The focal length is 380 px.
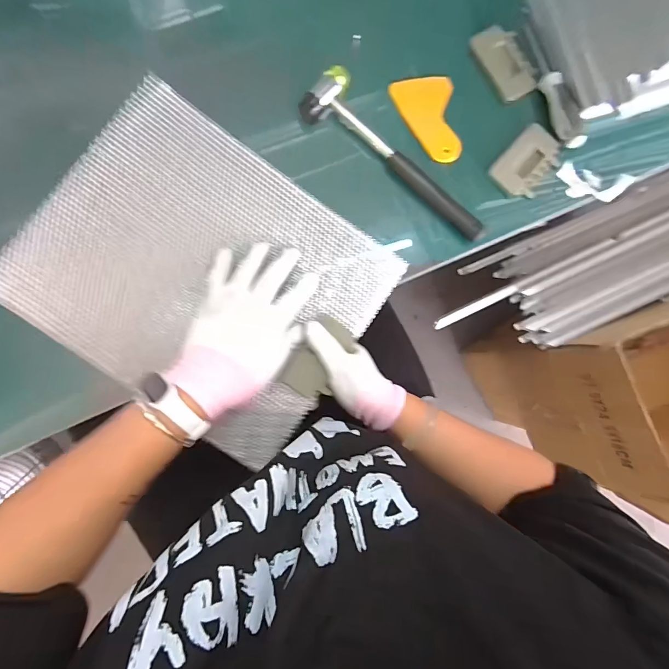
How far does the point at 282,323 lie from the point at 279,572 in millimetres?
213

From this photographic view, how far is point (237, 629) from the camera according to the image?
221 mm

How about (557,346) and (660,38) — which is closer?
(660,38)

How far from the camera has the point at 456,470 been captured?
38.7 cm

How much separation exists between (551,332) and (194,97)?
1173 millimetres

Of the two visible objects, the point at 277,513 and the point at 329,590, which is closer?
the point at 329,590

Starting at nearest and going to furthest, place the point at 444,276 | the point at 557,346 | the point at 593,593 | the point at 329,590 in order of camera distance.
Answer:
the point at 593,593 < the point at 329,590 < the point at 557,346 < the point at 444,276

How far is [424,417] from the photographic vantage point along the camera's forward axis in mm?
402

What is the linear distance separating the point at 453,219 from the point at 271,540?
1.188 ft

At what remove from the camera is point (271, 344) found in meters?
0.374

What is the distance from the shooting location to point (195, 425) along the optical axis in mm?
335

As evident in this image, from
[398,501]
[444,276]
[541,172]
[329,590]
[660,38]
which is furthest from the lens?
[444,276]

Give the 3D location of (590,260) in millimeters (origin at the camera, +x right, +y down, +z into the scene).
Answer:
(419, -121, 624)

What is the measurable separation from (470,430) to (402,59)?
108.4cm

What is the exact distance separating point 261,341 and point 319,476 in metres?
0.138

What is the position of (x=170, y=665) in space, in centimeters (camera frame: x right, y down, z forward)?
(-8.4, 16.9, 19.5)

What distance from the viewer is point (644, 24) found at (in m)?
0.350

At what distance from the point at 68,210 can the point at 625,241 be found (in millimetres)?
780

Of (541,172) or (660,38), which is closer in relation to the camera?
(660,38)

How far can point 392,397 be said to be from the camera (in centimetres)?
40.7

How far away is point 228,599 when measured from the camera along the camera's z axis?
0.737 ft

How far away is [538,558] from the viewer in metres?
0.217

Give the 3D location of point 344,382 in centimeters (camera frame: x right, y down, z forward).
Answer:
(1.0, 4.8, 38.6)
